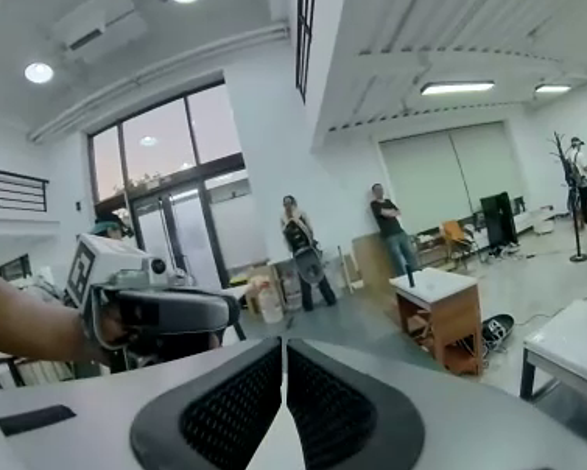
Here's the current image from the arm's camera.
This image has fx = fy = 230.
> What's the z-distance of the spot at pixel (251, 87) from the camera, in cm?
About 390.0 cm.
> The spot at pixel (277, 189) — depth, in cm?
Approximately 398.1 cm.
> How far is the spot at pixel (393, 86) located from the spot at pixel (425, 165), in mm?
Estimated: 2028 mm.
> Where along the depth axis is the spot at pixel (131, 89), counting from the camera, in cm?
It's 366.9 cm away.
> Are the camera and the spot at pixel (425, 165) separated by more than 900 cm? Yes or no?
No.
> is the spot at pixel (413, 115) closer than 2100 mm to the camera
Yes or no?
No.
